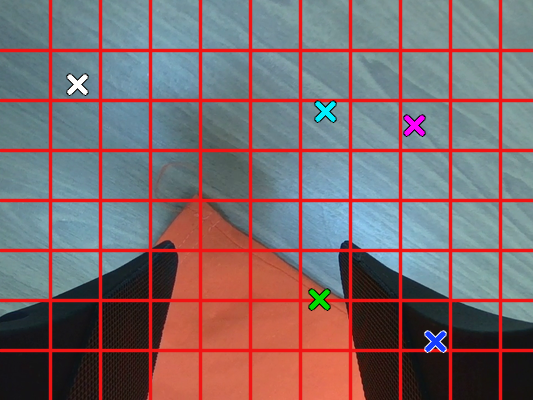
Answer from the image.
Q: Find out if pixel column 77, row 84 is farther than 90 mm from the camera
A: yes
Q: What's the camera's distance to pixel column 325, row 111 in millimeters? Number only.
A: 202
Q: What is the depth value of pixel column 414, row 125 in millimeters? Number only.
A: 213
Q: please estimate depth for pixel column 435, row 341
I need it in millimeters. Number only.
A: 62
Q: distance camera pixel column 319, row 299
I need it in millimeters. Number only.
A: 229
